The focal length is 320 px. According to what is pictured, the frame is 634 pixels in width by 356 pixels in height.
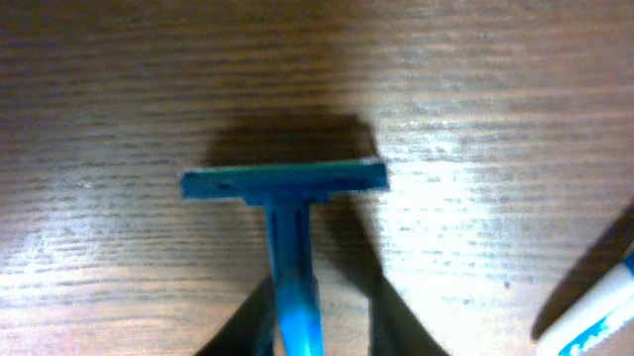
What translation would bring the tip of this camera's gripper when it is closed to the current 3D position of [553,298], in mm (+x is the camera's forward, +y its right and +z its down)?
(7, 77, 4)

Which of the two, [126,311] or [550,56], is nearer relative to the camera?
[550,56]

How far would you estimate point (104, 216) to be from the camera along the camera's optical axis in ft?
0.266

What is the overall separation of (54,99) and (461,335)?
5.33 inches

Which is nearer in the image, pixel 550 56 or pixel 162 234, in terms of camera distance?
pixel 550 56

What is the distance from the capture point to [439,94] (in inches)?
2.56

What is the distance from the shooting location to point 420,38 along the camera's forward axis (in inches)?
2.34

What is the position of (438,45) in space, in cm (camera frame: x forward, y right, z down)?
(6.0, 2.3, -2.5)

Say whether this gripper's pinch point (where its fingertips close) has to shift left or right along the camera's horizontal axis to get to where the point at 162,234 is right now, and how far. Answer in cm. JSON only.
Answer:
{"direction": "left", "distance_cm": 4.0}

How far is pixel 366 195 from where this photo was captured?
0.079 metres

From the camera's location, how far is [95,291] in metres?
0.096

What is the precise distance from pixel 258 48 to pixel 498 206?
0.069 m

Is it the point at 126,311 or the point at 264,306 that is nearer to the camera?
the point at 264,306

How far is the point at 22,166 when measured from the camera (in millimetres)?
73

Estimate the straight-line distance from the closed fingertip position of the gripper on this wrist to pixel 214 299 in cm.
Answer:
3.1

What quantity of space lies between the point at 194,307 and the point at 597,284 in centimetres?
12.0

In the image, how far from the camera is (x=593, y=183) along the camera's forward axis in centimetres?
7.8

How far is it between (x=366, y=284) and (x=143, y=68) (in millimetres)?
80

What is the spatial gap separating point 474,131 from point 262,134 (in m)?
0.046

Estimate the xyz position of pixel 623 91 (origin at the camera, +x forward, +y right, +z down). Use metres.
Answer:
(0.065, 0.064, -0.018)

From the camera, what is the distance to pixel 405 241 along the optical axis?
0.286 feet

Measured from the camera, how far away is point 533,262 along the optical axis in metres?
0.093

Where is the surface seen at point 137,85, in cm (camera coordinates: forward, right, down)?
(6.4, -3.5, -1.8)

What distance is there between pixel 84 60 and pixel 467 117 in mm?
77
